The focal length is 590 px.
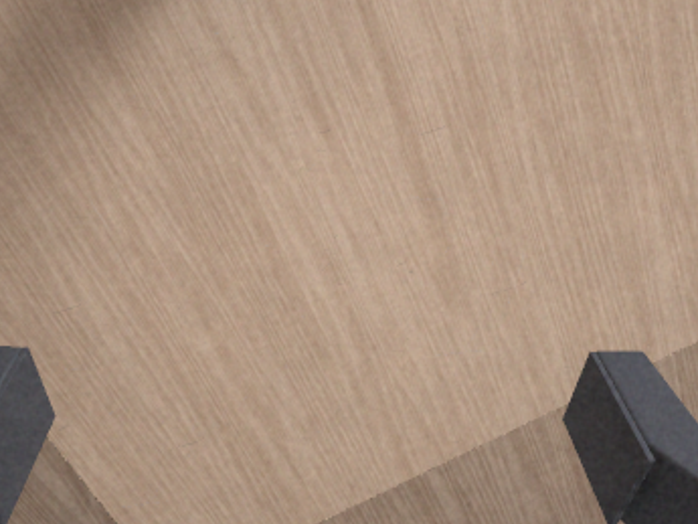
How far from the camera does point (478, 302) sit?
0.401 meters

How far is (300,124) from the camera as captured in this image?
1.131ft

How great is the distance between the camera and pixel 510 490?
4.512 ft

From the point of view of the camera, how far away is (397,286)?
386mm

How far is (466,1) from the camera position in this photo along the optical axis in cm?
34.6

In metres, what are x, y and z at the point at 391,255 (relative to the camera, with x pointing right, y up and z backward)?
(0.026, 0.003, -0.379)

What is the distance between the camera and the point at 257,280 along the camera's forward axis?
1.197ft

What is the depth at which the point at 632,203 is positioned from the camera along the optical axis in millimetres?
404

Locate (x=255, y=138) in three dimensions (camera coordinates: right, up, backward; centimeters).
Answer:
(-5.4, 6.9, -34.2)

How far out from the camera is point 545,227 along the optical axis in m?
0.396

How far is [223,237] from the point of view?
1.159 feet
